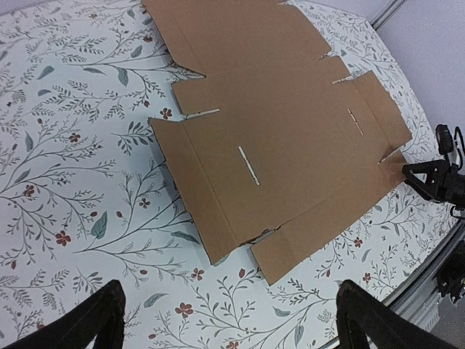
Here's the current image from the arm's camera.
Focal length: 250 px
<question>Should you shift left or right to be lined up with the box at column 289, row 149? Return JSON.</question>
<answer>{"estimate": "right"}</answer>
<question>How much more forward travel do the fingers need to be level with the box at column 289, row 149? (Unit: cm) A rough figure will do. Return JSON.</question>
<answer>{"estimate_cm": 28}</answer>
